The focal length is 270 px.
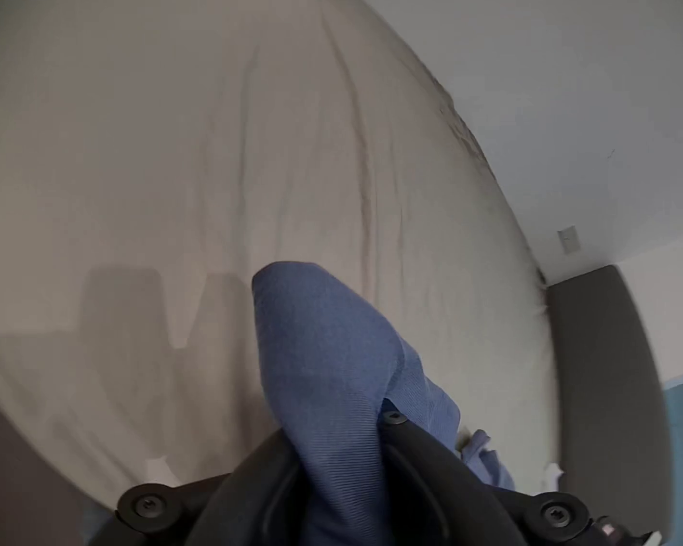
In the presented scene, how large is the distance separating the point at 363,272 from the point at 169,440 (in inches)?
8.35

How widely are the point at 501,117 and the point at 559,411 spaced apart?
4.462ft

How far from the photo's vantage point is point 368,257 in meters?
0.276

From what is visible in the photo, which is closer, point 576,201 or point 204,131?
point 204,131

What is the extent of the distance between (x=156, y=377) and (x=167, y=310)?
0.131 feet

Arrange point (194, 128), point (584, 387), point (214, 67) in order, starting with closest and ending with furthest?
point (194, 128), point (214, 67), point (584, 387)

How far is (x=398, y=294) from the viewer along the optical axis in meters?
0.293

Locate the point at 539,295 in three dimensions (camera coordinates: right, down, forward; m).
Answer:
(0.925, 0.105, 1.061)

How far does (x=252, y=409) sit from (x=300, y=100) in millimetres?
317

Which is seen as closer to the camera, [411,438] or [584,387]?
[411,438]

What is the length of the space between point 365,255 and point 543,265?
1.591m

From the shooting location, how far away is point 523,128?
98.2 centimetres

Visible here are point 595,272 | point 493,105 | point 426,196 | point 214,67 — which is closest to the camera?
point 214,67

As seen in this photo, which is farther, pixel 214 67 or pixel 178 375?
pixel 214 67

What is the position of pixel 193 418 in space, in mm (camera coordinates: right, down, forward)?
(-87, 83, 131)

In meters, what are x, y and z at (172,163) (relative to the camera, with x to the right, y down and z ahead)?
(-0.122, -0.078, 0.164)

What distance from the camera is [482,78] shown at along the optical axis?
925 mm

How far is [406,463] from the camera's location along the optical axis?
0.061 meters

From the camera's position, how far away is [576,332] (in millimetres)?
1024

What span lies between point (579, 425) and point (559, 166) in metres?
1.197

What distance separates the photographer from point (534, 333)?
763 millimetres

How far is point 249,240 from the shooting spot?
0.193 metres

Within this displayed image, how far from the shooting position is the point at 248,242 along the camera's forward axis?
19.2 cm
